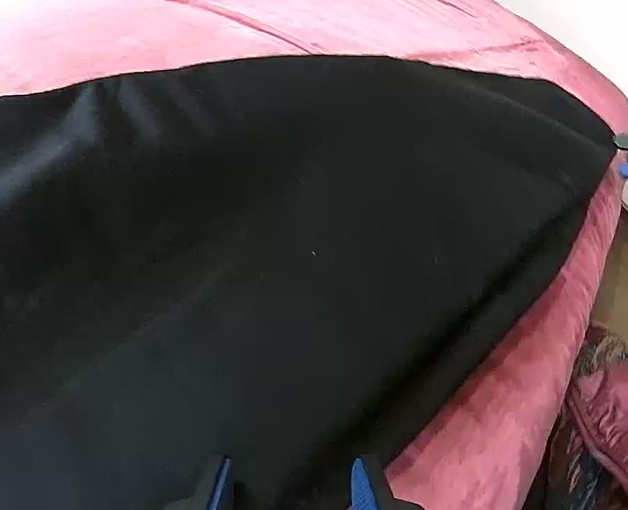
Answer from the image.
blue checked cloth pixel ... No blue checked cloth in this image.
line length the point at column 162, row 425 to the pink bed cover at column 160, row 6 (millimeters) ... 401
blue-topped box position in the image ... No blue-topped box in view.
